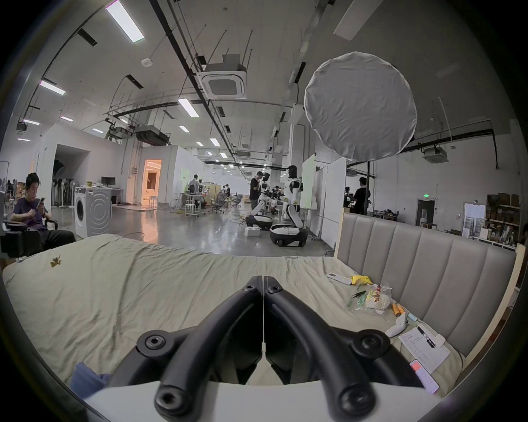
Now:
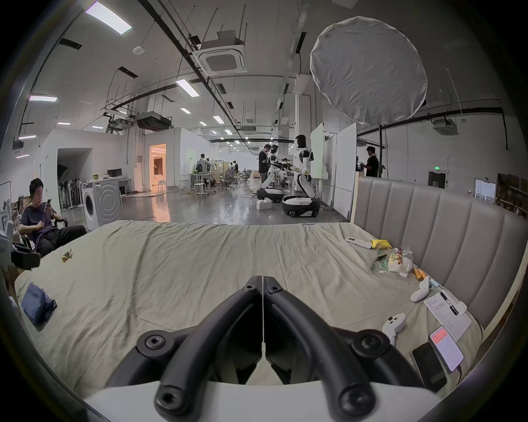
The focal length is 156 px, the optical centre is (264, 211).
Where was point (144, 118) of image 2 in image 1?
[144, 131]
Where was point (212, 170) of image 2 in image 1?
[204, 192]
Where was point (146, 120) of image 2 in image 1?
[145, 133]
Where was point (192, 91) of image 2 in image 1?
[192, 111]
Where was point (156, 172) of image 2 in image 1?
[149, 186]
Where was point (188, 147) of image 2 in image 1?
[183, 166]
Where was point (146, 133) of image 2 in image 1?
[143, 146]
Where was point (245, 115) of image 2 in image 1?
[241, 140]
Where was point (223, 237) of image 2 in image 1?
[208, 266]
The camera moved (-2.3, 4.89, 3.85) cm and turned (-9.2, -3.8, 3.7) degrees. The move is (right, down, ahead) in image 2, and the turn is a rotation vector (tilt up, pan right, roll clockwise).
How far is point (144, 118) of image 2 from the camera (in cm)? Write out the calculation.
In image 1: (144, 131)
Lens distortion: too large to triangulate
Depth by eye: about 443.5 cm
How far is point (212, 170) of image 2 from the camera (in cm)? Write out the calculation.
In image 1: (204, 192)
Lens distortion: small
With the camera's turn undone = (204, 192) rotated by (9.2, 3.8, -3.7) degrees = (212, 170)
Disparity in x = 212 - 212 = 0 px, too small to triangulate
Depth by eye: about 647.6 cm
